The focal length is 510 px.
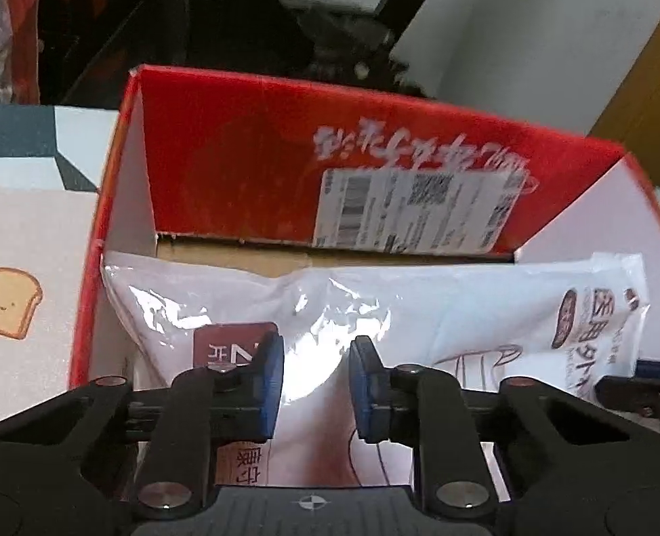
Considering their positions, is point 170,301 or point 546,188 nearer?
point 170,301

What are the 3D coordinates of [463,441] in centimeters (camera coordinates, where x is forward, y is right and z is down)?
(7.7, 2.2, 2.8)

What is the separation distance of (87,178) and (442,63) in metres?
1.089

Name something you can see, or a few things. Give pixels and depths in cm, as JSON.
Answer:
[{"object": "red box", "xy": [459, 169], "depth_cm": 27.9}]

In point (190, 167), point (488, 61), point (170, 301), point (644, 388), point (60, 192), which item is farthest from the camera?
point (488, 61)

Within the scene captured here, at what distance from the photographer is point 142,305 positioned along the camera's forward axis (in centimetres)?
15.8

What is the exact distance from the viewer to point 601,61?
0.681m

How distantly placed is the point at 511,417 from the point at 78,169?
0.333m

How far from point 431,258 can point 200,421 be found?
0.282 m

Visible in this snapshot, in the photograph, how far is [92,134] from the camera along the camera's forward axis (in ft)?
1.151

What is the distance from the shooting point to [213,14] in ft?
2.503

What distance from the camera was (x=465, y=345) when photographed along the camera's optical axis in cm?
17.8

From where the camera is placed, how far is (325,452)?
147 millimetres

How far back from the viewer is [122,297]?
15.6 cm

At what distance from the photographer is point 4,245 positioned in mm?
271

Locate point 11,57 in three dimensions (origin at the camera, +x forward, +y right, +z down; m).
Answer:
(0.525, -0.419, -0.268)

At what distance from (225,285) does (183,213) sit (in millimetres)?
128

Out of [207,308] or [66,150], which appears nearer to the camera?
[207,308]
